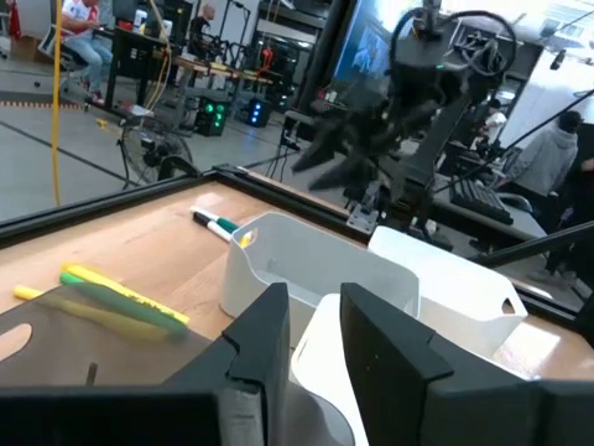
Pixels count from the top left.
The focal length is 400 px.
Query: Is the point at (x=198, y=323) less than 2.9 feet away from where the picture was taken? Yes or no?
Result: Yes.
Query: What distance separates the point at (x=449, y=276) from the camera? Use a full sentence.
Result: In camera coordinates, the point at (x=449, y=276) has a depth of 1.7 feet.
Query: How far into the scene is the point at (x=540, y=104), counting from the camera? Use a full sentence.
Result: Judging by eye, the point at (x=540, y=104) is 12.1 feet from the camera.
Query: What is the Euclidean distance between the point at (x=370, y=321) and the point at (x=32, y=81)? Use a full sentence.
Result: distance from the point at (x=370, y=321) to the point at (x=32, y=81) is roughly 15.7 feet
Query: Estimate the camera's range to the point at (x=287, y=47). Use a full sentence.
Result: In camera coordinates, the point at (x=287, y=47) has a depth of 12.5 feet.
Query: Give the range difference of the point at (x=37, y=150) relative to the point at (x=370, y=321). Use a full sentence.
Result: The camera's distance to the point at (x=37, y=150) is greater than its distance to the point at (x=370, y=321) by 8.2 feet.
